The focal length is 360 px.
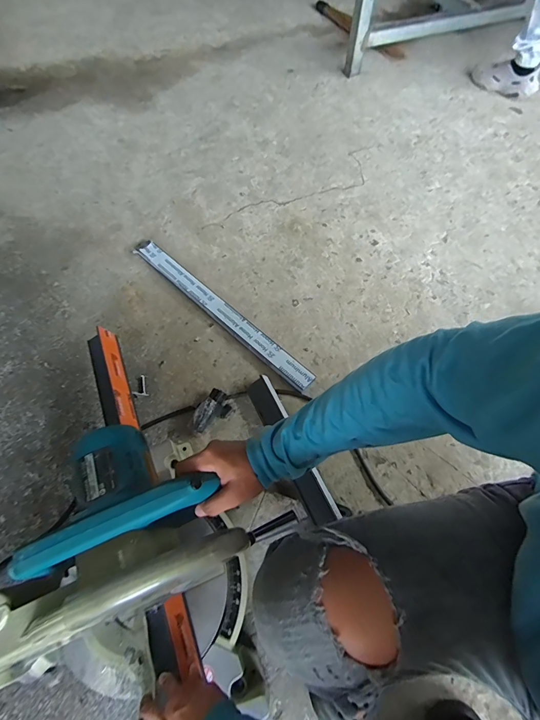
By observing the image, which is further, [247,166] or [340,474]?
[247,166]

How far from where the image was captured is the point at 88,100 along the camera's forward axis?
1468 mm

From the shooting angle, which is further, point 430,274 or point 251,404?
point 430,274

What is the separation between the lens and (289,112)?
1452 millimetres

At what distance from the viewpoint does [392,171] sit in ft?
4.12

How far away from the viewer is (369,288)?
1.00 metres

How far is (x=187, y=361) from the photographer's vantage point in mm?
887

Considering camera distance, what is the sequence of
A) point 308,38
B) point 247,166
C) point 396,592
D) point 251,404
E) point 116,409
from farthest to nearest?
point 308,38
point 247,166
point 251,404
point 116,409
point 396,592

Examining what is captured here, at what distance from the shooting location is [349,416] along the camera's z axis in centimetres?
37.0

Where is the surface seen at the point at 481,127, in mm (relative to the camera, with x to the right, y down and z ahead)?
(816, -897, 1376)

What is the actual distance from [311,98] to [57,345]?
1.40 meters

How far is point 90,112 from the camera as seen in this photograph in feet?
4.67

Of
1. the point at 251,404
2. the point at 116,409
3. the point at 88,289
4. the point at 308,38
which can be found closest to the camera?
the point at 116,409

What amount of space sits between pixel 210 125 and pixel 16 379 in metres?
1.16

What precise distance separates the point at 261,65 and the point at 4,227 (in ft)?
4.37

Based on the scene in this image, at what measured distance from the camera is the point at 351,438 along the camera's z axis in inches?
15.01

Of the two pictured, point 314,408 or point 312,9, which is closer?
point 314,408

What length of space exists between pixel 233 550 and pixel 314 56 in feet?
6.75

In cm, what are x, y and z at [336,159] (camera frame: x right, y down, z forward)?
(24.1, -72.5, 128.8)

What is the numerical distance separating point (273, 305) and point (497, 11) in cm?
168.7

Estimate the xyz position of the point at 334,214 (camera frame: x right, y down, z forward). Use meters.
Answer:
(0.207, -0.466, 1.143)

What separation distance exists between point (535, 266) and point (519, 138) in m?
0.65

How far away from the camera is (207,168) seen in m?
1.26
